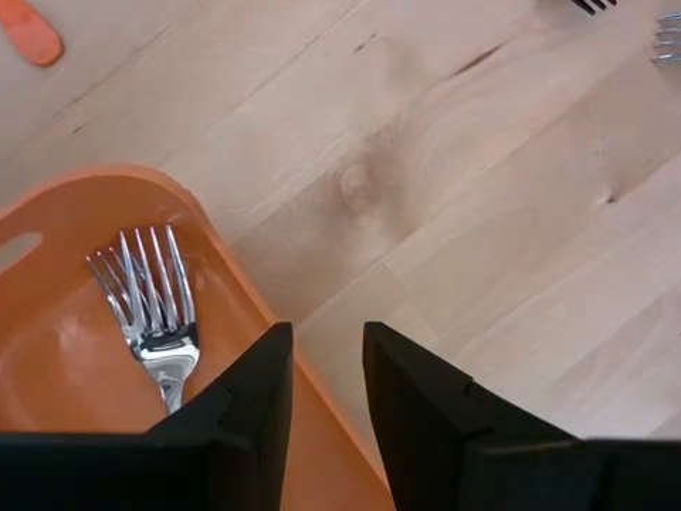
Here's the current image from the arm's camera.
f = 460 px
To put the orange handle at the image centre by sliding the object itself, should it move right or left? Answer: right
Is it true that the orange handle is anywhere but the right half of the image? Answer: yes
